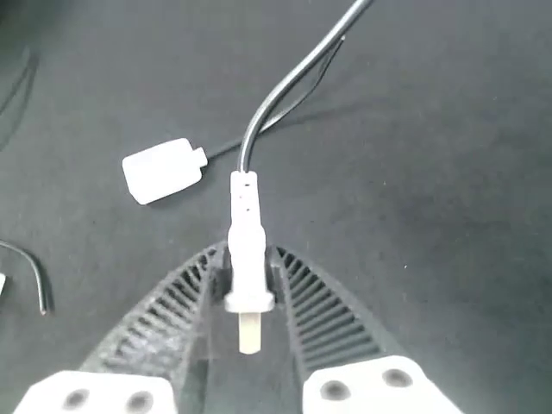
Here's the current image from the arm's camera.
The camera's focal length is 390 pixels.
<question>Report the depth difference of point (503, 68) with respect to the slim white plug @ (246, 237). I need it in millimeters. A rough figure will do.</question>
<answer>The gap is 136 millimetres.</answer>
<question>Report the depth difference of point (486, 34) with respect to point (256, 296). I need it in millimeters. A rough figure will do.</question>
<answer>The gap is 153 millimetres.</answer>
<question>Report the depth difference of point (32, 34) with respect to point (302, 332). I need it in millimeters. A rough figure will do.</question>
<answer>The gap is 289 millimetres.</answer>
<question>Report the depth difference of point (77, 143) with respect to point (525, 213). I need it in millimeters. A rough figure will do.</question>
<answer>The gap is 92 millimetres.</answer>
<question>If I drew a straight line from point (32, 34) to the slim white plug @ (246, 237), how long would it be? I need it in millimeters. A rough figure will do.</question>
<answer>Best guess: 380 millimetres.</answer>
